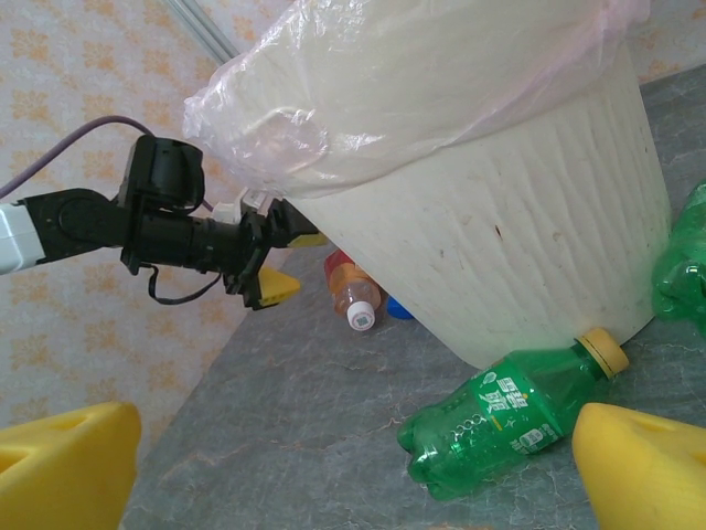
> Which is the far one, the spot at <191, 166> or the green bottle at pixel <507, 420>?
I'd go with the spot at <191, 166>.
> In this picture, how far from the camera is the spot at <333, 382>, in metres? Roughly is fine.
Estimated at 0.49 m.
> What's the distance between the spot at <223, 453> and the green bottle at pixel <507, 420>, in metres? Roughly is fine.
The distance is about 0.40 m.
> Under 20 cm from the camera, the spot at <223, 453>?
no
